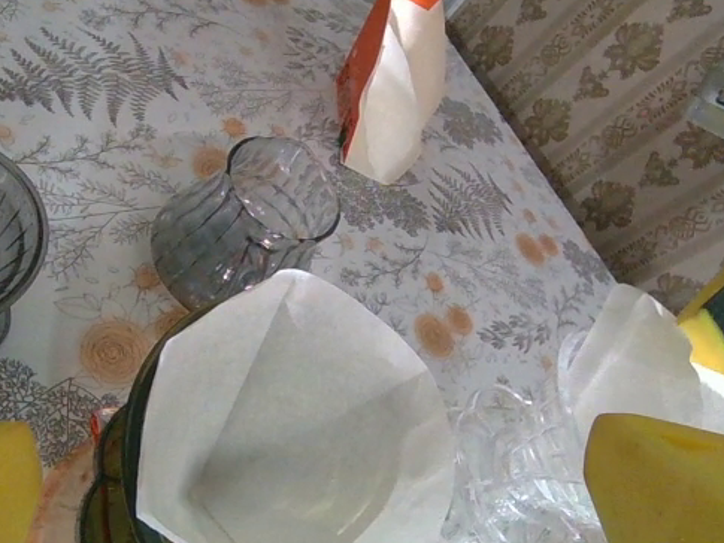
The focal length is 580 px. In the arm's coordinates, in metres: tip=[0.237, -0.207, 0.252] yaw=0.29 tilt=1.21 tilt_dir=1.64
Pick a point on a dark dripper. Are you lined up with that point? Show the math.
Dark dripper: pixel (109, 515)
Spot straight below the gripper: (166, 534)
Offset right in the image ≈ 0.003 m
Offset up in the image ≈ 0.022 m
Image right, in the arm's axes = (cos(yaw), sin(yaw)) = (cos(0.29), sin(0.29)) = (0.958, 0.286)
Image up, in the arm's axes = (-sin(yaw), cos(yaw)) = (-0.286, 0.958)
Move = offset right × image right + offset up × image up = 0.003 × (0.958, 0.286) + 0.022 × (-0.286, 0.958) = (-0.003, 0.022) m
Target = tip + move = (0.237, -0.207) + (-0.003, 0.022) = (0.234, -0.185) m
Distance to move = √((-0.003)² + 0.022²) = 0.022 m
Lined up (within 0.02 m)? 0.022 ≥ 0.02, so no
